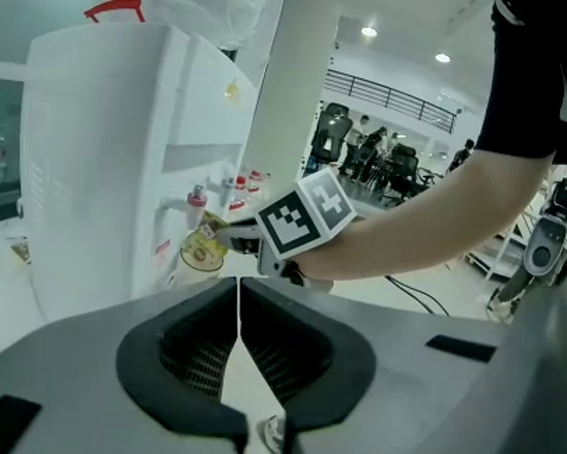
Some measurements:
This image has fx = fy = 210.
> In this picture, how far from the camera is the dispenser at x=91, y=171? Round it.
about 14 cm
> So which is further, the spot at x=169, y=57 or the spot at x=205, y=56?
the spot at x=205, y=56
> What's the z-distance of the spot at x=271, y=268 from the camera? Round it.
about 26 cm
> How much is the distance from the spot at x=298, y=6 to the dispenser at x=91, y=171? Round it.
about 183 cm
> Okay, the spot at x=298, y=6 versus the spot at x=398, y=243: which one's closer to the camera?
the spot at x=398, y=243
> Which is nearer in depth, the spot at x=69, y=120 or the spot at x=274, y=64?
the spot at x=69, y=120
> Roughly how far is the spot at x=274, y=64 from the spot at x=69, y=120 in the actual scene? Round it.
about 154 cm
